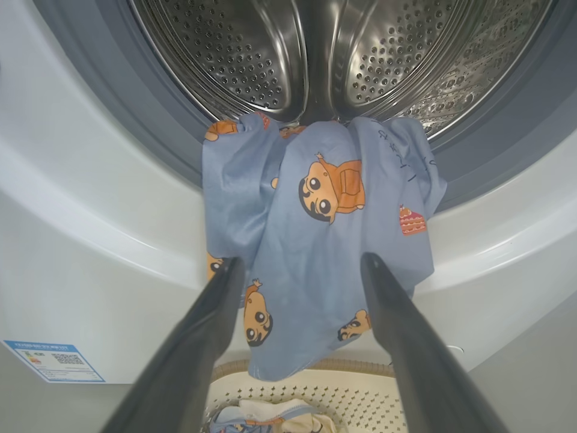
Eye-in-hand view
### I'd like to know the distance between the blue label sticker at [53, 361] and the steel drum at [311, 54]. (in centimetres) Round it. Number only.
49

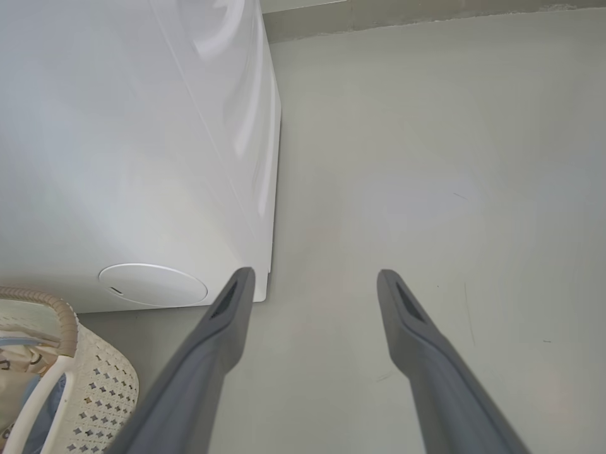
### I'd like to know the distance between the round cover at [153, 285] and the point at [446, 45]. (in centimetres) Round it. Number only.
71

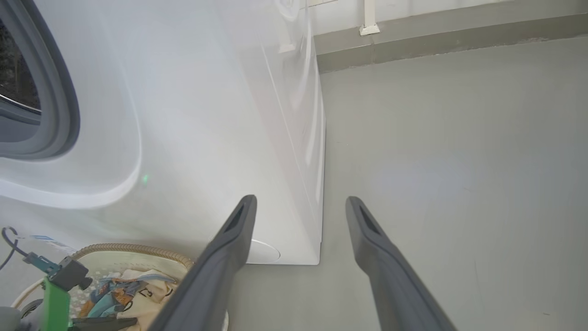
### I'd like to know the distance between the grey gasket at [59, 91] and the washing machine at [207, 115]. (in centimetres) Round it. Number only.
14

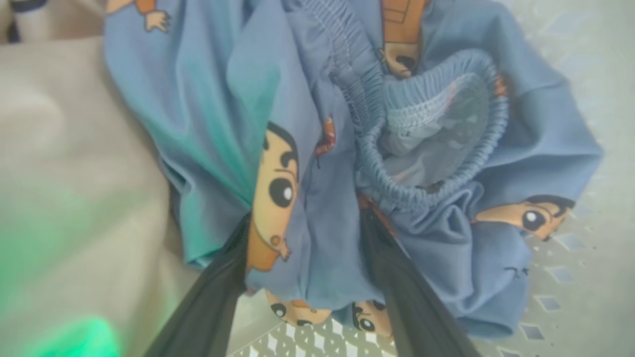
### I'd like to know the distance between the point at [276, 340] and the point at [405, 65]. (in centimetres) Round it. Number only.
16

